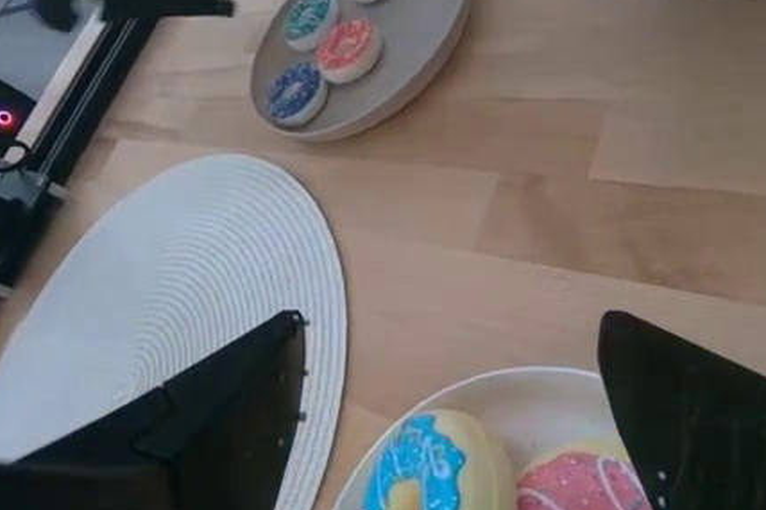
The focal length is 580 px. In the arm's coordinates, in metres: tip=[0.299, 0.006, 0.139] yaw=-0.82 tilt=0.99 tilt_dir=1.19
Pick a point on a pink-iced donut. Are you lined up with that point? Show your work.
Pink-iced donut: at (582, 501)
Spot straight below the gripper: (656, 448)
Offset right in the picture: about -0.021 m
Offset up in the picture: about -0.020 m
Picture right, in the arm's axes = (cos(yaw), sin(yaw)) = (cos(-0.82), sin(-0.82)) = (0.682, -0.731)
Picture up, in the arm's axes = (-sin(yaw), cos(yaw)) = (0.731, 0.682)
Move = offset right * picture right + offset up * picture up = -0.021 * (0.682, -0.731) + (-0.020) * (0.731, 0.682) = (-0.029, 0.002) m
Goal = tip + move = (0.299, 0.006) + (-0.029, 0.002) = (0.270, 0.008) m
Distance to move = sqrt((-0.029)^2 + 0.002^2) = 0.029 m
Lined up (within 0.02 m)? 0.029 >= 0.02, so no
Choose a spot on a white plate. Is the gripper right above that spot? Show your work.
White plate: at (539, 403)
Spot straight below the gripper: (656, 448)
Offset right in the picture: about -0.040 m
Offset up in the picture: about 0.019 m
Picture right, in the arm's axes = (cos(yaw), sin(yaw)) = (cos(-0.82), sin(-0.82)) = (0.682, -0.731)
Picture up, in the arm's axes = (-sin(yaw), cos(yaw)) = (0.731, 0.682)
Move = offset right * picture right + offset up * picture up = -0.040 * (0.682, -0.731) + 0.019 * (0.731, 0.682) = (-0.013, 0.042) m
Goal = tip + move = (0.299, 0.006) + (-0.013, 0.042) = (0.286, 0.048) m
Distance to move = sqrt((-0.013)^2 + 0.042^2) = 0.044 m
Lined up (within 0.02 m)? 0.044 >= 0.02, so no
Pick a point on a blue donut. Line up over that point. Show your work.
Blue donut: at (292, 90)
Spot straight below the gripper: (656, 448)
Offset right in the picture: about -0.199 m
Offset up in the picture: about 0.261 m
Picture right, in the arm's axes = (cos(yaw), sin(yaw)) = (cos(-0.82), sin(-0.82)) = (0.682, -0.731)
Picture up, in the arm's axes = (-sin(yaw), cos(yaw)) = (0.731, 0.682)
Move = offset right * picture right + offset up * picture up = -0.199 * (0.682, -0.731) + 0.261 * (0.731, 0.682) = (0.055, 0.323) m
Goal = tip + move = (0.299, 0.006) + (0.055, 0.323) = (0.354, 0.329) m
Distance to move = sqrt(0.055^2 + 0.323^2) = 0.328 m
Lined up to begin with (within 0.02 m)? 0.328 >= 0.02, so no
